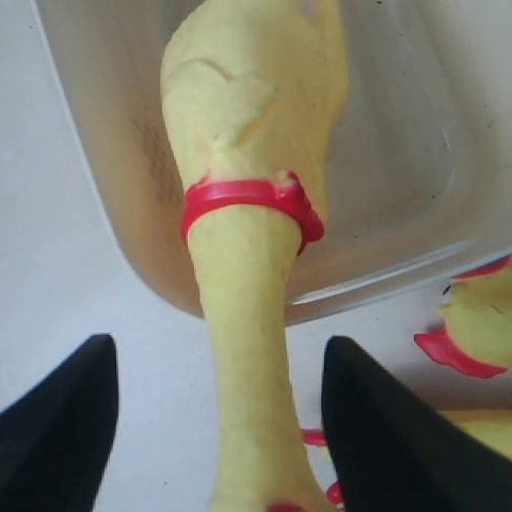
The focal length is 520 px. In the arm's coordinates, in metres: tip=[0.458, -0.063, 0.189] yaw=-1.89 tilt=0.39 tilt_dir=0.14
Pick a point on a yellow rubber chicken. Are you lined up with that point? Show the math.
Yellow rubber chicken: pixel (254, 75)
Spot straight below the gripper: (237, 350)
Offset right in the image ≈ 0.001 m
Offset up in the image ≈ 0.083 m
Image right, in the arm's axes = (cos(yaw), sin(yaw)) = (cos(-1.89), sin(-1.89)) = (-0.314, -0.949)
Image up, in the arm's axes = (-sin(yaw), cos(yaw)) = (0.949, -0.314)
Move = offset right * image right + offset up * image up = 0.001 * (-0.314, -0.949) + 0.083 * (0.949, -0.314) = (0.078, -0.027) m
New position = tip + move = (0.458, -0.063) + (0.078, -0.027) = (0.536, -0.090) m
Length of the move = sqrt(0.078^2 + (-0.027)^2) = 0.083 m
Lined up (within 0.02 m)? 0.083 >= 0.02, so no
